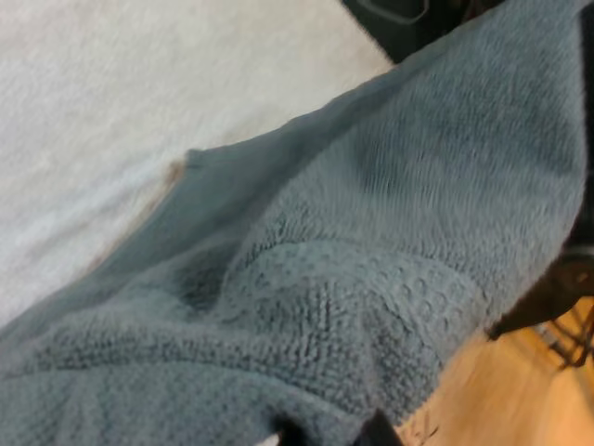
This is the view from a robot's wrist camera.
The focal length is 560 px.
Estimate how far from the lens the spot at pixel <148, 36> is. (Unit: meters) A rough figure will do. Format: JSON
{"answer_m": 0.44}
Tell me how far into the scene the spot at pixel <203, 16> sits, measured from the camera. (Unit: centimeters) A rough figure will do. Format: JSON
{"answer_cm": 48}
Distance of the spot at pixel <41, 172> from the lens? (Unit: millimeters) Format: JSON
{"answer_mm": 351}
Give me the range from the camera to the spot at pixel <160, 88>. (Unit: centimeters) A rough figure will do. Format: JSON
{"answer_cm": 43}
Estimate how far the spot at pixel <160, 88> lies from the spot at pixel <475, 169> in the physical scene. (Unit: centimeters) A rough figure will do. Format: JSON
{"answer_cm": 35}
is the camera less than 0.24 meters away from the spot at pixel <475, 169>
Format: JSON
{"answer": true}
